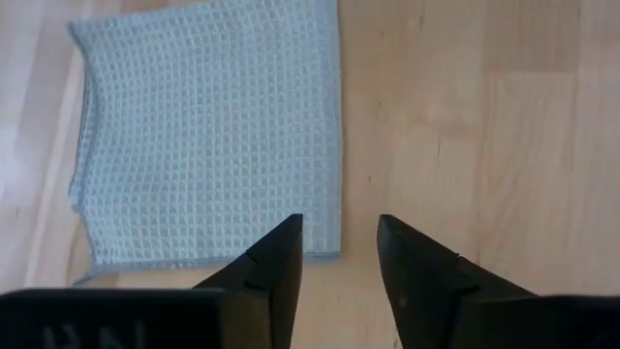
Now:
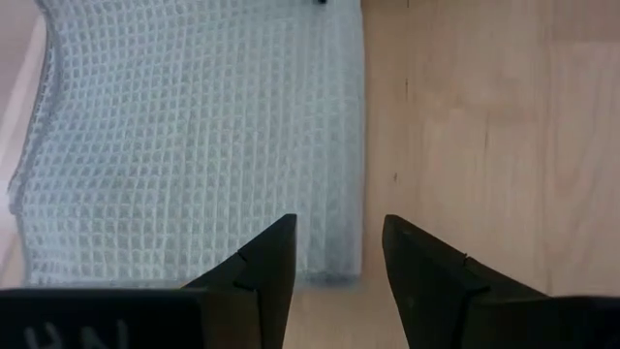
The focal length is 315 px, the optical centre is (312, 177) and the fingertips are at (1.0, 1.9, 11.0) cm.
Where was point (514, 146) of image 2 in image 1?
[460, 154]
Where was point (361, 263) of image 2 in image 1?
[341, 242]
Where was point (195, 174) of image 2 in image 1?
[214, 178]
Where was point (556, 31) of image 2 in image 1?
[495, 64]
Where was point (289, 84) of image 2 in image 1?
[282, 106]
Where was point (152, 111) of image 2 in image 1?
[176, 128]
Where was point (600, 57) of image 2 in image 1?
[526, 85]
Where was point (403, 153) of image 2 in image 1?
[375, 160]
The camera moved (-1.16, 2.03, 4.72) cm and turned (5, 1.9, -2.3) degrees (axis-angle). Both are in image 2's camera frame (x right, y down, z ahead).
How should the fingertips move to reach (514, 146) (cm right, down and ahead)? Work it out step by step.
Match in image 1: (460, 154)
Lens distortion: small
Without the rotation = (460, 154) rotated by (-5, -1.9, 2.3) degrees = (447, 187)
Shift in x = 447 - 514 = -67 px
Pixels from centre = 447 - 312 = 135 px
Depth = (focal length × move right - pixels from centre × move ahead) / shift = (315 × (-1.16) - 135 × 4.72) / (-67) = (-365.4 - 637.2) / (-67) = -1002.6 / (-67) = 15.0 cm
Right of the camera = (x - centre x) × depth / focal length = (514 - 312) × 15.0 / 315 = 9.6 cm
Down from the camera = (y - centre y) × depth / focal length = (146 - 177) × 15.0 / 315 = -1.5 cm
From the fingertips = (right, down, depth) - fingertips = (9.6, -1.5, 15.0) - (1.0, 1.9, 11.0) = (8.6, -3.4, 4.0) cm
Between the fingers? no
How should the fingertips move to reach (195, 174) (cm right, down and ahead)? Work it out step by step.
Match in image 1: (214, 178)
Lens distortion: small
Without the rotation = (214, 178) rotated by (-5, -1.9, 2.3) degrees = (202, 202)
Shift in y = 202 - 174 = 28 px
Pixels from centre = 202 - 177 = 25 px
Depth = (focal length × move down - pixels from centre × move ahead) / shift = (315 × 2.03 - 25 × 4.72) / 28 = (639.45 - 118) / 28 = 521.45 / 28 = 18.6 cm
Right of the camera = (x - centre x) × depth / focal length = (195 - 312) × 18.6 / 315 = -6.9 cm
Down from the camera = (y - centre y) × depth / focal length = (174 - 177) × 18.6 / 315 = -0.2 cm
From the fingertips = (right, down, depth) - fingertips = (-6.9, -0.2, 18.6) - (1.0, 1.9, 11.0) = (-7.9, -2.1, 7.6) cm
Between the fingers? no
